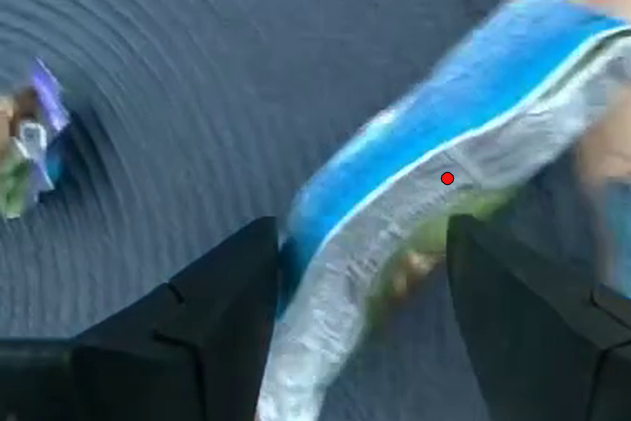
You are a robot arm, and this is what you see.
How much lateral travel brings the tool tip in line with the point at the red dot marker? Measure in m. 0.015 m right
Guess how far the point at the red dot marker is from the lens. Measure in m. approximately 0.104 m
